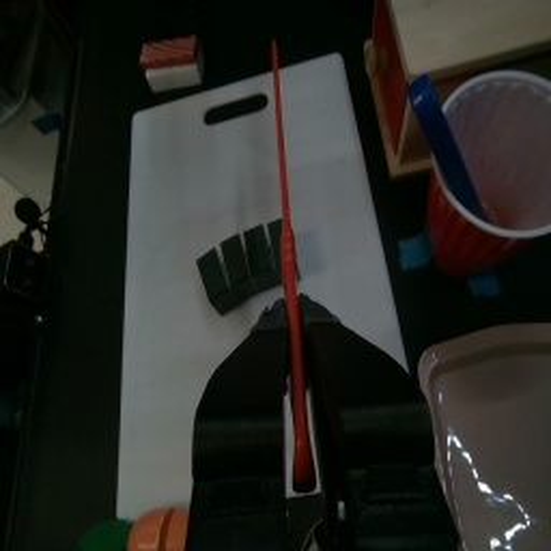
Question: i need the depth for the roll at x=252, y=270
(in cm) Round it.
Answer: 32cm.

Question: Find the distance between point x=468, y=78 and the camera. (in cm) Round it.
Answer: 27cm.

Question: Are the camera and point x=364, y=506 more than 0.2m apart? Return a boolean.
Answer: False

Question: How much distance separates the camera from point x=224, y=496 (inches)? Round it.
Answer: 3in.

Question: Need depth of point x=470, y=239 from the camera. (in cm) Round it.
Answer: 24cm.

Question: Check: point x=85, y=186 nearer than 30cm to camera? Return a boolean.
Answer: False

